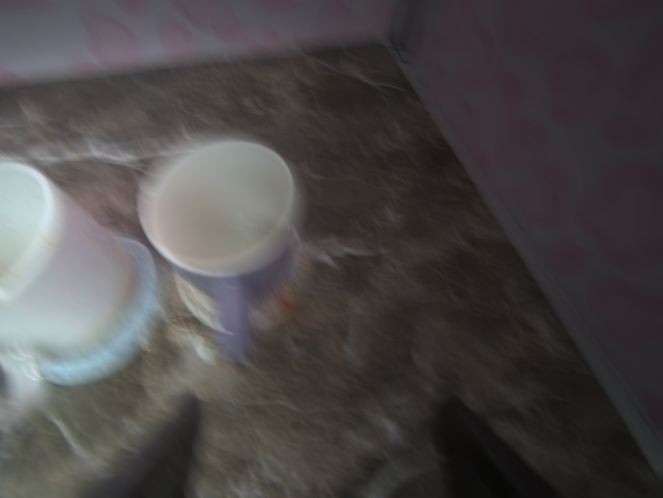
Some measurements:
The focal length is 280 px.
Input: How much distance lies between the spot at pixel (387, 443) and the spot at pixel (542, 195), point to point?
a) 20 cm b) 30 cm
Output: b
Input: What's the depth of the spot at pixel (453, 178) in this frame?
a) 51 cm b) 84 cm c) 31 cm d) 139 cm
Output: c
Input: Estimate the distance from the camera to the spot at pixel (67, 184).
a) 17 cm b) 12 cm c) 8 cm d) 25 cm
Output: d
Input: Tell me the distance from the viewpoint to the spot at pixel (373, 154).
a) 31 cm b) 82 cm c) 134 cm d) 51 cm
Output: a
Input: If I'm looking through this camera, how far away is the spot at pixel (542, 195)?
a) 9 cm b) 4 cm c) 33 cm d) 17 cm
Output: c
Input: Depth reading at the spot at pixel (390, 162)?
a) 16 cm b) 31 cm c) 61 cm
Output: b
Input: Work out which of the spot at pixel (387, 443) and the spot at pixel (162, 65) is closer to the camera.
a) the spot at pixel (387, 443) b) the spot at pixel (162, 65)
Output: a
